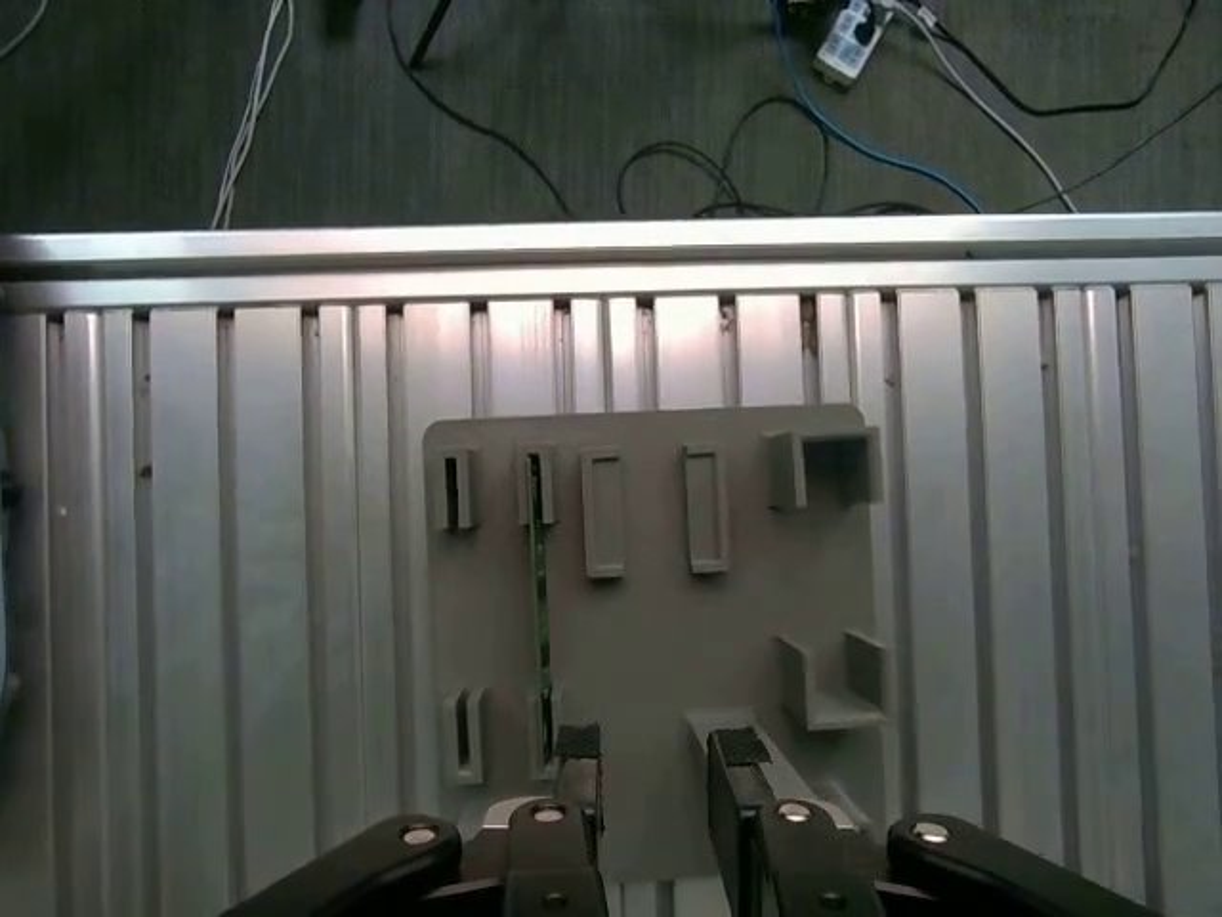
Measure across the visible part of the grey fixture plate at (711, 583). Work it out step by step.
Real size ≈ 21.7 cm
Edge pixels: (650, 414), (667, 878)
Apparent size = √((667 − 650)² + (878 − 414)²) = 464 px
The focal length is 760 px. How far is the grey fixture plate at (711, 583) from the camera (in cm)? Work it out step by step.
Distance = focal length × real size ÷ apparent size = 760 × 21.7 ÷ 464 = 35.5 cm
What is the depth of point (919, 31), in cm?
125.7
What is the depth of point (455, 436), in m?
0.35
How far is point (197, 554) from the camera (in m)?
0.35
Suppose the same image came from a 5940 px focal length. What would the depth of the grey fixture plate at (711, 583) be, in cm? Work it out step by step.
Distance = focal length × real size ÷ apparent size = 5940 × 21.7 ÷ 464 = 277.8 cm
